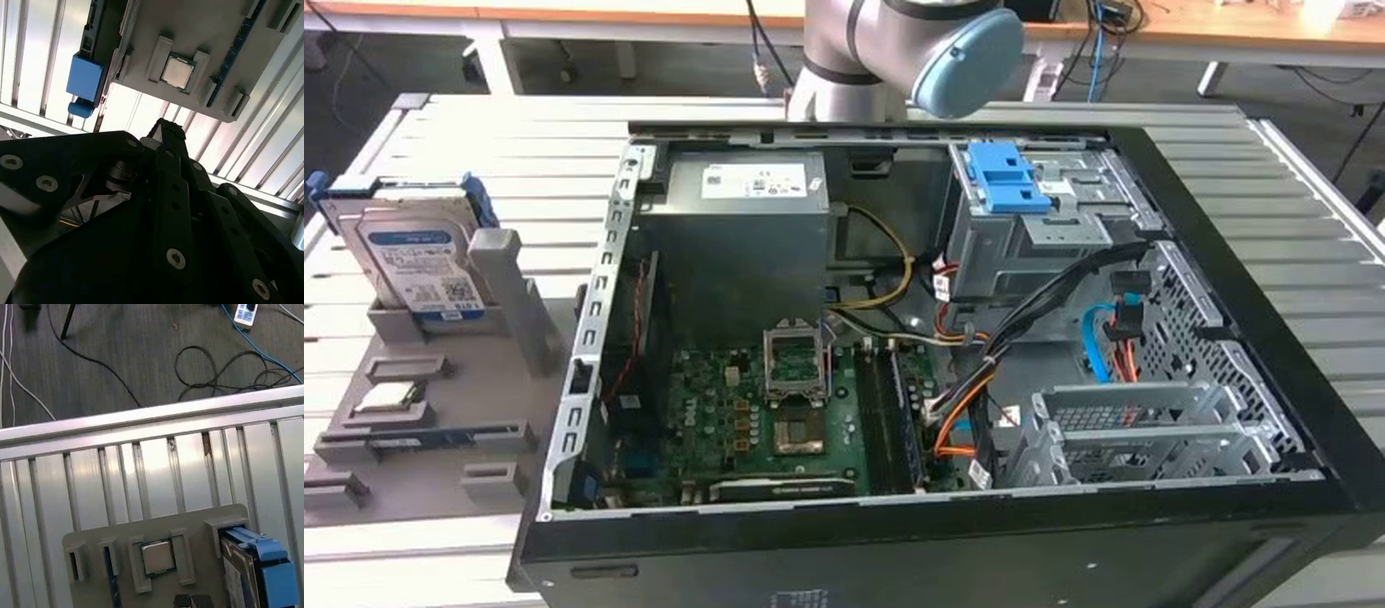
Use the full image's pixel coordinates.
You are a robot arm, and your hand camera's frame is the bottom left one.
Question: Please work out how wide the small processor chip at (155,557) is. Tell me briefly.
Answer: Looks like 3.1 cm.

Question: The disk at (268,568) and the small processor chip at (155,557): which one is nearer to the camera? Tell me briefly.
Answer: The disk is nearer the lens.

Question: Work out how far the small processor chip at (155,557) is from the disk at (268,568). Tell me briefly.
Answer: Approximately 16.1 cm.

